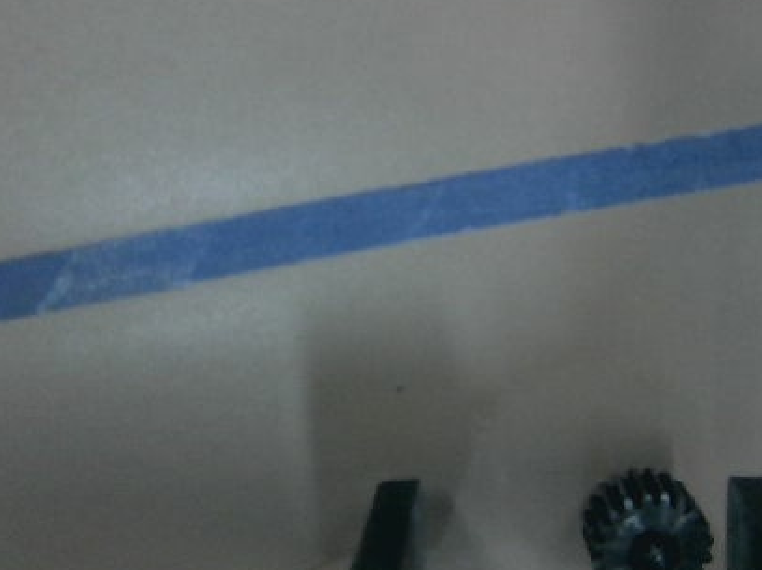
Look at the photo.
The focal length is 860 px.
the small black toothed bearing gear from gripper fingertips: 1.5cm
